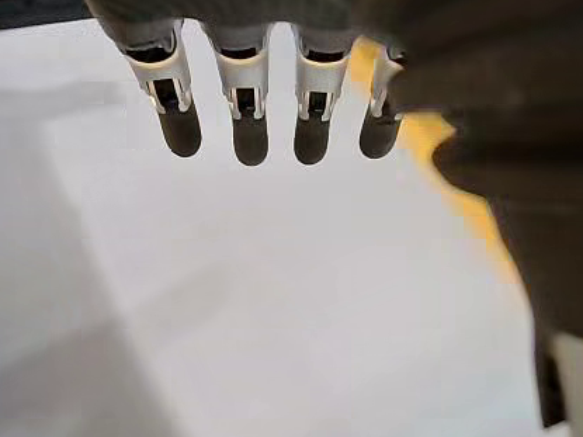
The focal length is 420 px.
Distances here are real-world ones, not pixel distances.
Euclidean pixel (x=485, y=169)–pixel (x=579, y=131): 1.2 centimetres
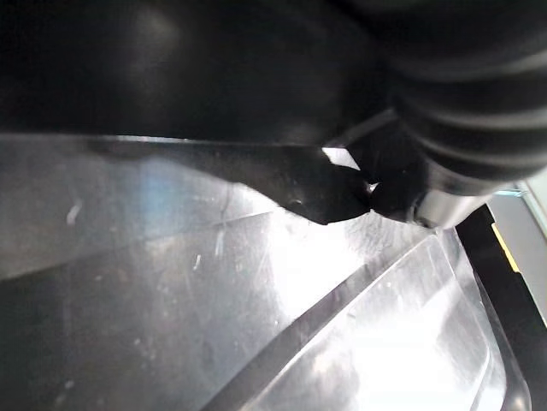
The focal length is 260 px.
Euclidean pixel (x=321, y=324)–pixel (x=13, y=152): 9.6 centimetres
